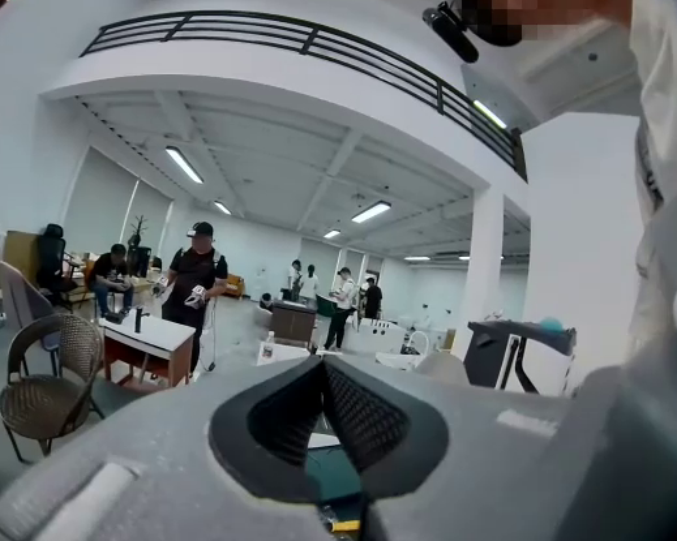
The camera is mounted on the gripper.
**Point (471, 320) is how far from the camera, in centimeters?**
170.2 cm.

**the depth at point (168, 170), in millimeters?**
3053 mm.

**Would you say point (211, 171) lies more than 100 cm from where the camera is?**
Yes.

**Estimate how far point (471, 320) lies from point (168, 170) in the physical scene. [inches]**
225.0 in.

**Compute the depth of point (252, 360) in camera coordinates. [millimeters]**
2572 mm.

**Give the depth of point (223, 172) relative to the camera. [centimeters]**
312.7 cm.

